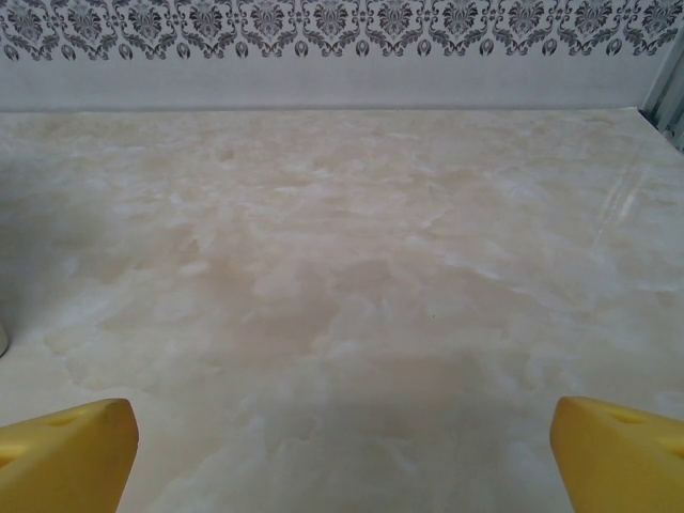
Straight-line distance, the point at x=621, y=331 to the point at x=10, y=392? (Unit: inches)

12.1

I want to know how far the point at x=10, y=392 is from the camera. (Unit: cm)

20.1

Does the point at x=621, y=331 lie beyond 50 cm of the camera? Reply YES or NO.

NO

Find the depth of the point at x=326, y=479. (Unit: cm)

17.0

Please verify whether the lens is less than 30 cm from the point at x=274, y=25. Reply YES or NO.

NO

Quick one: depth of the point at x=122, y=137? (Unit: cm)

37.9

